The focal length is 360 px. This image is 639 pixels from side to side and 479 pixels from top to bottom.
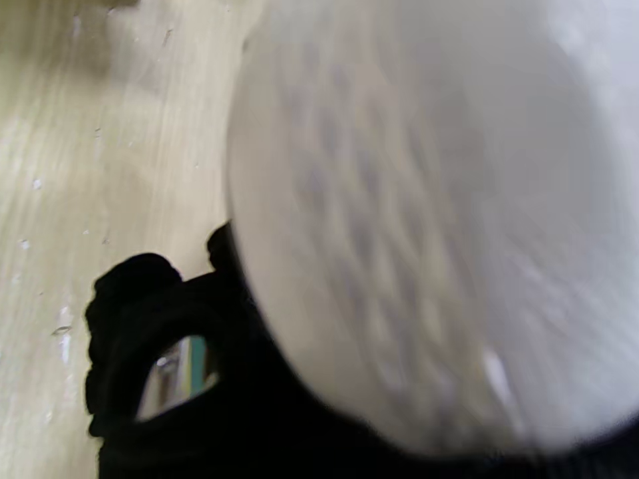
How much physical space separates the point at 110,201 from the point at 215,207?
0.421 feet

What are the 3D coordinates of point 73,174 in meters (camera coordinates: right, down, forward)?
(-0.127, -0.034, 0.195)

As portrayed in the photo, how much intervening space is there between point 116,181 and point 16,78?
0.230 feet

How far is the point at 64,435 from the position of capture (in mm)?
193

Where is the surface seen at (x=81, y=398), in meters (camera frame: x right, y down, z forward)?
(-0.127, 0.085, 0.203)

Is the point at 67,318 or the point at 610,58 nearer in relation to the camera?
the point at 67,318

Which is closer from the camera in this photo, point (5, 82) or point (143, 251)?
point (5, 82)

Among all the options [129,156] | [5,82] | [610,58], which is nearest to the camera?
[5,82]

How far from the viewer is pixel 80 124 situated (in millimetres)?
198

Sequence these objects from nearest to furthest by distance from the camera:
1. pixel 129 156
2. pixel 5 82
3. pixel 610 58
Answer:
pixel 5 82
pixel 129 156
pixel 610 58

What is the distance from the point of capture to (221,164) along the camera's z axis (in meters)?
0.352

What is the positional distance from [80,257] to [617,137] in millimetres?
534

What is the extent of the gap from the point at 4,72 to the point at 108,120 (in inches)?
2.29

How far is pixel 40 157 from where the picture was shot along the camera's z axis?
17.7 centimetres

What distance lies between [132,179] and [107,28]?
0.087 metres

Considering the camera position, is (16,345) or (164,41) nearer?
(16,345)

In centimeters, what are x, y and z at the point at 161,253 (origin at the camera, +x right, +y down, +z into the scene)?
(-11.2, 1.0, 26.8)

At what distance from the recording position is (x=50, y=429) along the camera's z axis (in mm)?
185

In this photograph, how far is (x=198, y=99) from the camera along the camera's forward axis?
1.024ft

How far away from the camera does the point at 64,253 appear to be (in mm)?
191

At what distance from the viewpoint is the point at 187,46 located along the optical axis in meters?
0.293

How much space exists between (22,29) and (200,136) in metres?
0.152

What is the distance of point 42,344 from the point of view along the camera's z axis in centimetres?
18.1
